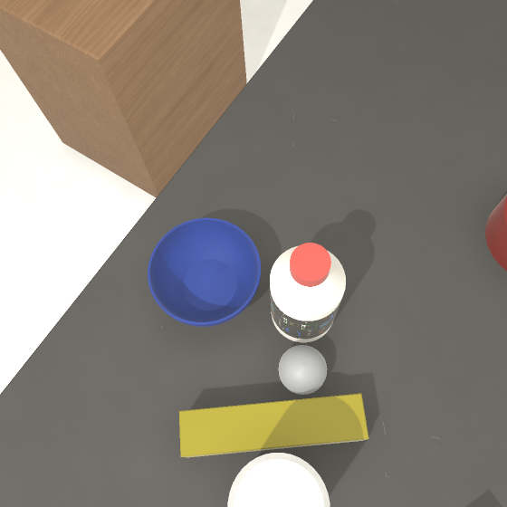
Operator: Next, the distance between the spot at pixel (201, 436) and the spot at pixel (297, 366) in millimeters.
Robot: 98
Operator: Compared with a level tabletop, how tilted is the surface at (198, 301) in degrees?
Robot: 1
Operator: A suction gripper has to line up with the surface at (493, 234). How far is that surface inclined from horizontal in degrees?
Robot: 90
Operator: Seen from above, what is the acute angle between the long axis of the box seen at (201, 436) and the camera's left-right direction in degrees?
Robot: 5
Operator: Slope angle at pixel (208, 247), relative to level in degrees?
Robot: 48
